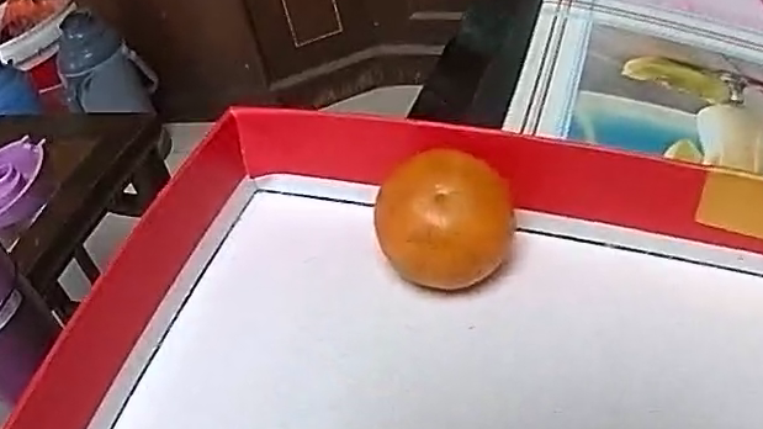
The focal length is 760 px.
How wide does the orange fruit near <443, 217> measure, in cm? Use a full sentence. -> The orange fruit near <443, 217> is approximately 3.1 centimeters in width.
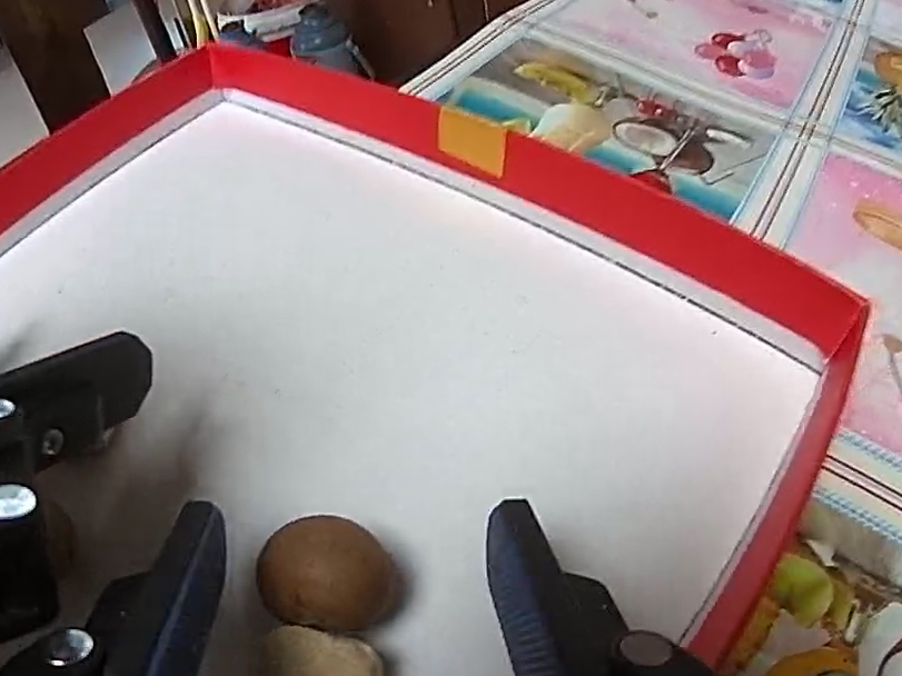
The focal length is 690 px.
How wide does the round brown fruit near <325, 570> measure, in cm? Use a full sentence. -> The round brown fruit near <325, 570> is approximately 2.6 centimeters in width.
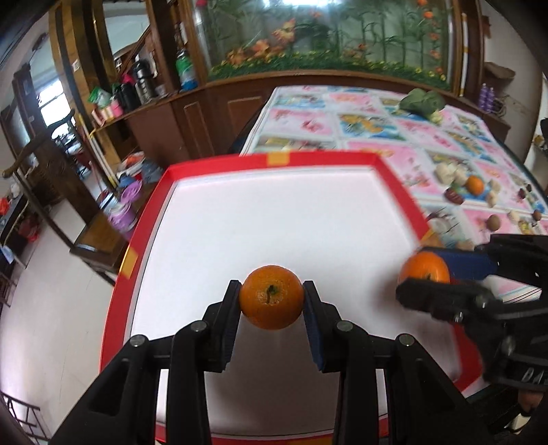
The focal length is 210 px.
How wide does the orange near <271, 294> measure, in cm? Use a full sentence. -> The orange near <271, 294> is approximately 3.2 centimeters in width.
